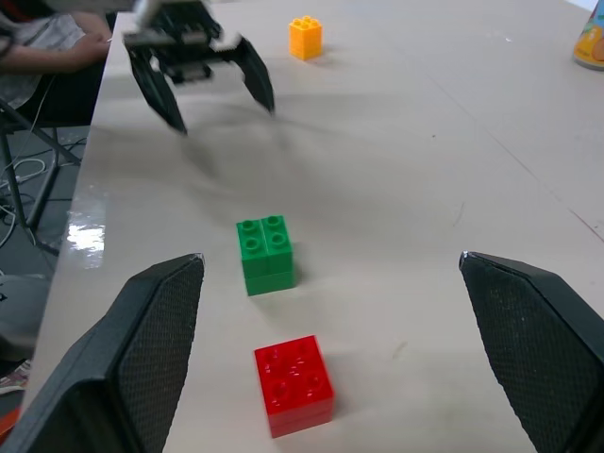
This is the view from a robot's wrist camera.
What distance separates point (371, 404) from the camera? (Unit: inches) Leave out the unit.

7.4

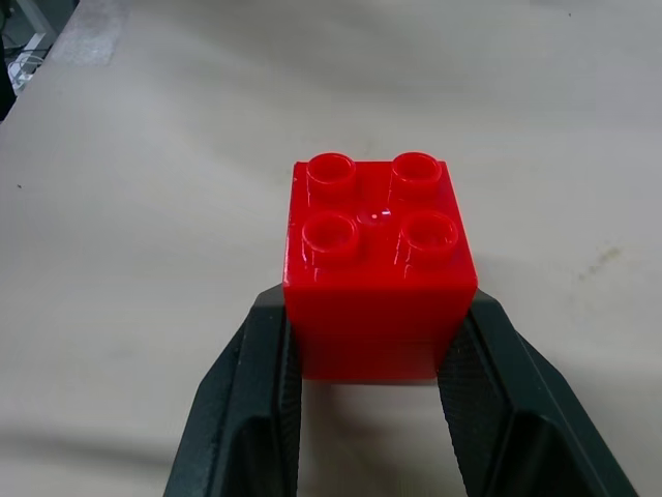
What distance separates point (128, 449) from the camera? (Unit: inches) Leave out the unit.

3.5

